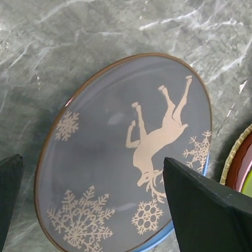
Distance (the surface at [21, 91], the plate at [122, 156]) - 111 mm
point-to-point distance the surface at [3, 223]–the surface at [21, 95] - 115 mm
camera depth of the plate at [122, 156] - 240 mm
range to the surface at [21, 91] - 197 mm
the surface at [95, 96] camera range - 190 mm
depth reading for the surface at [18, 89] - 195 mm
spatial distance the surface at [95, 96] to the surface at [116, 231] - 154 mm
